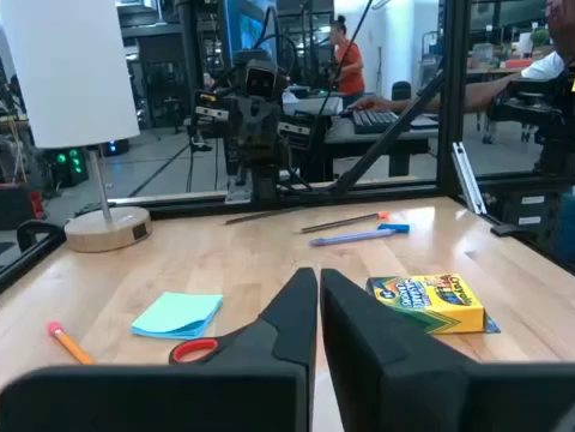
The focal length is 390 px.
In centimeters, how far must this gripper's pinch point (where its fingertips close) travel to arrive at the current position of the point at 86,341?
37.8

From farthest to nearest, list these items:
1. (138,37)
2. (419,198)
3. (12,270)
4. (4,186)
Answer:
(138,37) → (4,186) → (419,198) → (12,270)

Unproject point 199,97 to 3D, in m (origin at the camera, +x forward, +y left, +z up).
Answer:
(0.565, 0.129, 0.172)

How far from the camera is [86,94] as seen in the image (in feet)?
1.844

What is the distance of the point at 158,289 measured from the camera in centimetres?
49.1

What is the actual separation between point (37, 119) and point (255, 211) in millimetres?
387

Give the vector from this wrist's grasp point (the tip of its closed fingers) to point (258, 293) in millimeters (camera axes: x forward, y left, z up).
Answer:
(359, 45, -73)

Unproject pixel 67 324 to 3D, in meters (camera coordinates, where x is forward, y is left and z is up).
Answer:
(0.430, 0.248, -0.122)

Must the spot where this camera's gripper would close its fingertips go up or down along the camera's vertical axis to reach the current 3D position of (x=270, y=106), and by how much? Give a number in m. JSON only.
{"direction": "up", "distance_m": 0.178}

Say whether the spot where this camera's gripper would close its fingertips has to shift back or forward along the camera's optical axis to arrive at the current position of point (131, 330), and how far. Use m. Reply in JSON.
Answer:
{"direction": "forward", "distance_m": 0.302}

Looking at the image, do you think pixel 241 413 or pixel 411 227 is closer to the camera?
pixel 241 413

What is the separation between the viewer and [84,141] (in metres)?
0.565

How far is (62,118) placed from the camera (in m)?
0.554

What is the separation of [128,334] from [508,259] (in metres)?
0.474

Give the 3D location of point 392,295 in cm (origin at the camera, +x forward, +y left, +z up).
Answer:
(39.6, -10.7, -8.1)

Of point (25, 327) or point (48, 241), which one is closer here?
point (25, 327)

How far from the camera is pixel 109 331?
41.2 centimetres

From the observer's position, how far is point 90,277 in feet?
1.760

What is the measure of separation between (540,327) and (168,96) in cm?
474.7

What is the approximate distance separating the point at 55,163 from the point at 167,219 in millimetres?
4449

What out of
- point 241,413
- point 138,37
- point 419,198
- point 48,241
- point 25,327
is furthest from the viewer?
point 138,37

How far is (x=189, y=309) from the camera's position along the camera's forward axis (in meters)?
0.431

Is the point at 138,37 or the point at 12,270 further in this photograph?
the point at 138,37

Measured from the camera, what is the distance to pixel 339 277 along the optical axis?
99 millimetres

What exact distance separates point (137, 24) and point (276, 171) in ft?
13.847

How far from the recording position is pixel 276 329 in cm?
7.0

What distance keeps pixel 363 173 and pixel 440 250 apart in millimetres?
251
